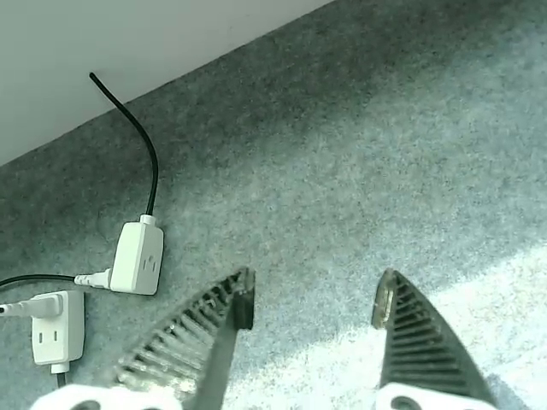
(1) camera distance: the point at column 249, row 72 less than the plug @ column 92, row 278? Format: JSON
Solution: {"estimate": false}
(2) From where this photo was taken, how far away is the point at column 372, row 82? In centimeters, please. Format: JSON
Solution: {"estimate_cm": 30.0}
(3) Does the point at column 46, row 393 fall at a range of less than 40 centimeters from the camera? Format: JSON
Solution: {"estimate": true}
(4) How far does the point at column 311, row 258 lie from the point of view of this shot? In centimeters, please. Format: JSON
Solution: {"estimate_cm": 27.2}
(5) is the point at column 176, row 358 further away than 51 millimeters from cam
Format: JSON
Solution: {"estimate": true}
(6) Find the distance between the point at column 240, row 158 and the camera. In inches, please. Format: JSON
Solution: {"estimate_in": 12.0}
